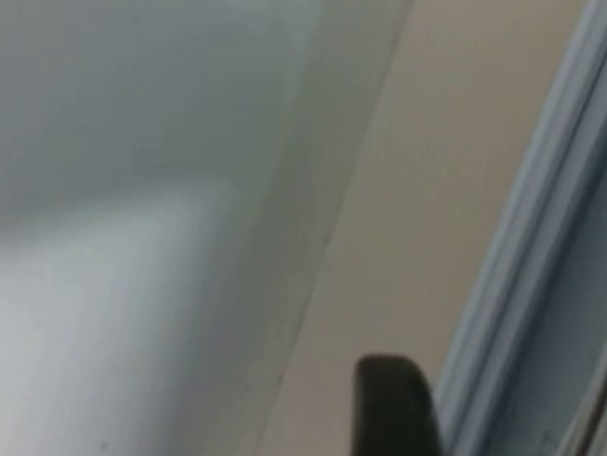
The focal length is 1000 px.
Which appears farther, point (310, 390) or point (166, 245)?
point (310, 390)

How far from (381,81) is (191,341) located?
0.067 metres

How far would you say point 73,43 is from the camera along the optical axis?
10.2 cm

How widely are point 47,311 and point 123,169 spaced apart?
0.019 metres

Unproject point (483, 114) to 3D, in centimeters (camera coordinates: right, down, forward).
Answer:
(3.3, -2.1, 18.8)

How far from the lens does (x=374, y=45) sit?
0.183 metres

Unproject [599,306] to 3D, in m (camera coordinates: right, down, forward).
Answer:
(0.047, 0.012, 0.166)

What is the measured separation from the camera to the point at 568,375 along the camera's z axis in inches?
6.63

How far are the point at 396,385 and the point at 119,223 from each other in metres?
0.042

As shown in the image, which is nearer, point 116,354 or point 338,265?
point 116,354

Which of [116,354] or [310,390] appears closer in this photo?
[116,354]

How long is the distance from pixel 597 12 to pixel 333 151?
0.173ft

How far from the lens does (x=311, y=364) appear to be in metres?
0.205

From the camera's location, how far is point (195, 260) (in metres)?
0.148

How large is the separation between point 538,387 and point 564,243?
0.080 ft

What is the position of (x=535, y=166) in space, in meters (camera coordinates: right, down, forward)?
(0.036, -0.010, 0.160)

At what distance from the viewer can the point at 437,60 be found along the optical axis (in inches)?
7.54

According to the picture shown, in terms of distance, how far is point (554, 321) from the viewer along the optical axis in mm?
168

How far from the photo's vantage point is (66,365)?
0.408 ft

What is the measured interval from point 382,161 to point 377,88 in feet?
0.047

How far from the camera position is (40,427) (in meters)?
0.124
